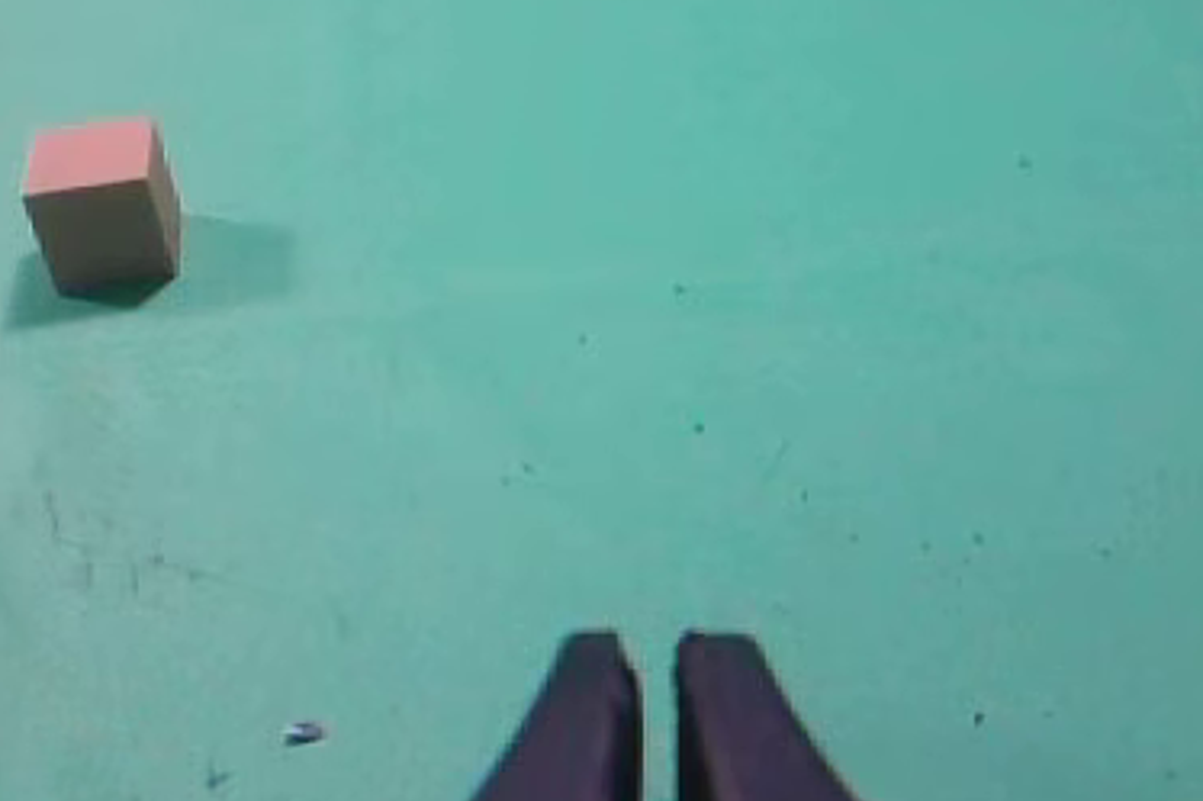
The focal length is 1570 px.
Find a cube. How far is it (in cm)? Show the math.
Pixel: (98, 184)
Edge pixels: (87, 123), (115, 285)
Size in the image = sqrt((115 - 87)^2 + (285 - 123)^2) = 164 px
Physical size: about 4.2 cm
Distance = focal length * physical size / size in the image = 1570 * 4.2 / 164 = 40.2 cm
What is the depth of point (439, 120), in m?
0.463
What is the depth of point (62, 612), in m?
0.315
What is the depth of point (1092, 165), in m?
0.431
